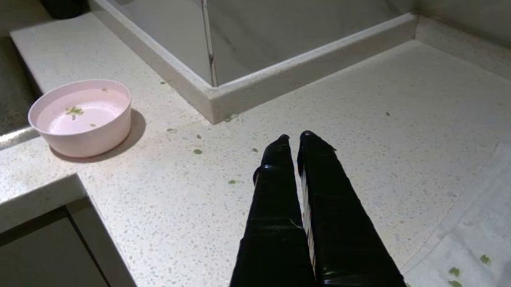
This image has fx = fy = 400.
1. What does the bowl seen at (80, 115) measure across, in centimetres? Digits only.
12.3
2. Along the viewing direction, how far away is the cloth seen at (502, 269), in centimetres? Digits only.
35.8
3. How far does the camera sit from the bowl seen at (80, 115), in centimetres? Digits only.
51.9
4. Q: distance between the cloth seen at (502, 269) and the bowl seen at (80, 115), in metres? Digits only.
0.516
